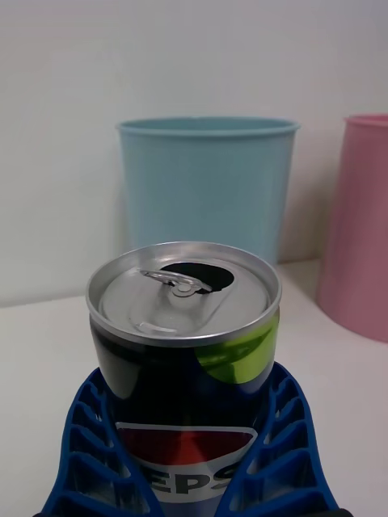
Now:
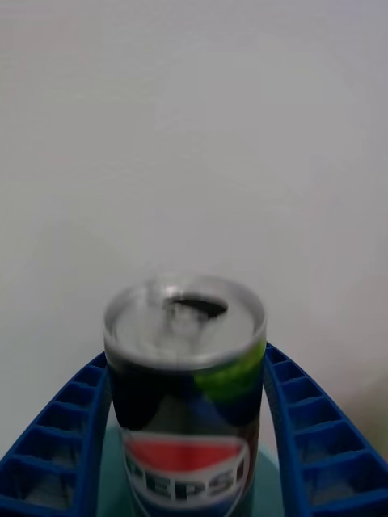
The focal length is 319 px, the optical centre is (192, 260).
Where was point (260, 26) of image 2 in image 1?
out of view
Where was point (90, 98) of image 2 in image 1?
out of view
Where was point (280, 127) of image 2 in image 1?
out of view
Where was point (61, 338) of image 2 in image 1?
[139, 64]
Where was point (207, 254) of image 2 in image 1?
[226, 12]
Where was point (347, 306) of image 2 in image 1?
[321, 78]
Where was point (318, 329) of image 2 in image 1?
[301, 94]
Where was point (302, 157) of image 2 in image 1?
out of view
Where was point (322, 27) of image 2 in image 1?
out of view
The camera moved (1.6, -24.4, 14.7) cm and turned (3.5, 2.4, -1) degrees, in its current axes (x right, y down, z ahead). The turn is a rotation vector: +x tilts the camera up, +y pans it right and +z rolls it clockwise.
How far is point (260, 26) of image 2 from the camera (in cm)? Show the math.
Same point in image 1: out of view, so can't triangulate
Depth ≈ 16.8 cm
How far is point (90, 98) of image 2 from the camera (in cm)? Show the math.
Same point in image 1: out of view, so can't triangulate
Depth ≈ 15.8 cm
